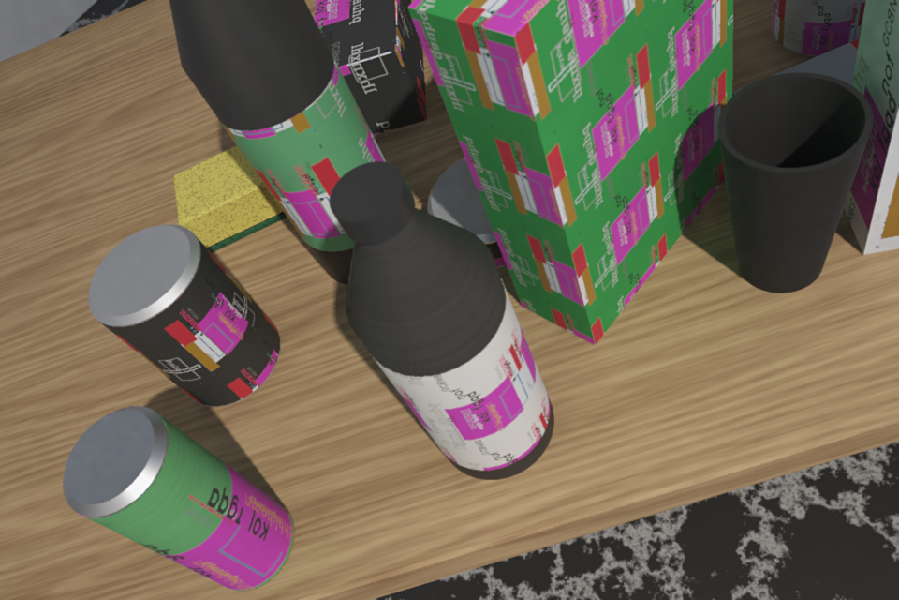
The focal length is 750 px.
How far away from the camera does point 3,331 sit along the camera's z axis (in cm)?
61.7

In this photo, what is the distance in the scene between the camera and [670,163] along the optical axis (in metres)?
0.42

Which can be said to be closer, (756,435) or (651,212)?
(756,435)

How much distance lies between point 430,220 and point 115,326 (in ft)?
0.73

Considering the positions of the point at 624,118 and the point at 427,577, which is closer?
the point at 624,118

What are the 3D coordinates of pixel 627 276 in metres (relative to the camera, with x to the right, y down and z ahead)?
(0.105, -0.014, 0.439)

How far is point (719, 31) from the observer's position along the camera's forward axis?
0.39 metres

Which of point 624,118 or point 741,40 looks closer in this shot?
point 624,118

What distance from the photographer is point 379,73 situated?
1.875 ft

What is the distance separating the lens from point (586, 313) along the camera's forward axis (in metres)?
0.42

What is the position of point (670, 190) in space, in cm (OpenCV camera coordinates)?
(12.9, -6.3, 43.3)

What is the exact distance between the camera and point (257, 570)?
0.40 m

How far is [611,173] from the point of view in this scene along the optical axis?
372 millimetres

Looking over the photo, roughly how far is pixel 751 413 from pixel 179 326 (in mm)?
322

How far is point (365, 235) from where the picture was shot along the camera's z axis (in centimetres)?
27.7

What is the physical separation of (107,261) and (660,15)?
1.116ft

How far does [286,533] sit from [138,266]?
0.583 ft
